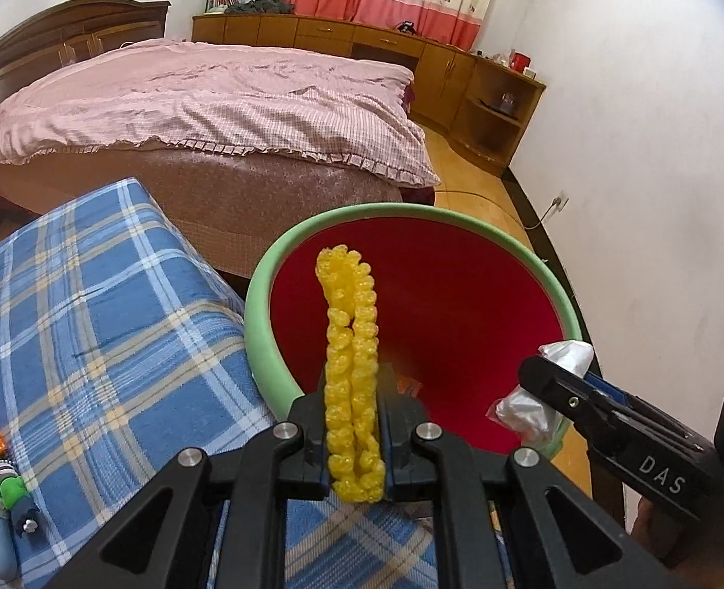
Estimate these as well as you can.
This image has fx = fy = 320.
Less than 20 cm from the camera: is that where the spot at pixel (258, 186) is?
No.
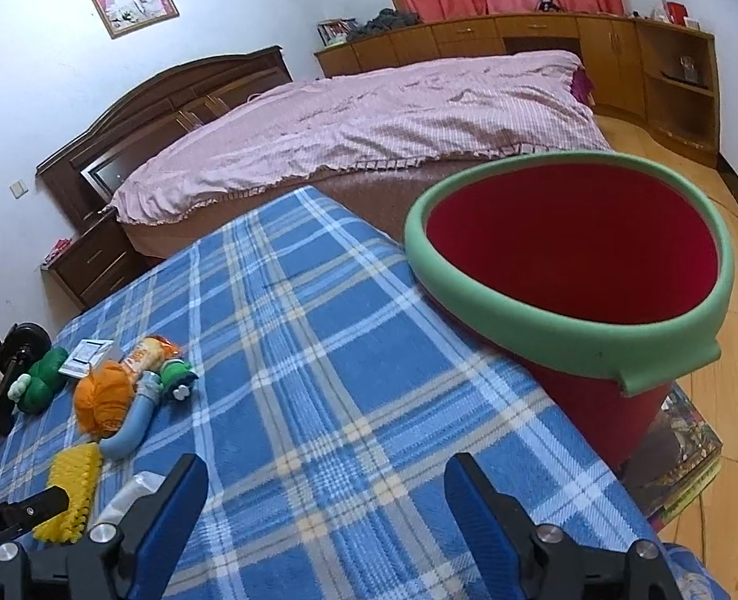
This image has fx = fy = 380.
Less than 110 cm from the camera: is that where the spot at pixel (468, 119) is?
Yes.
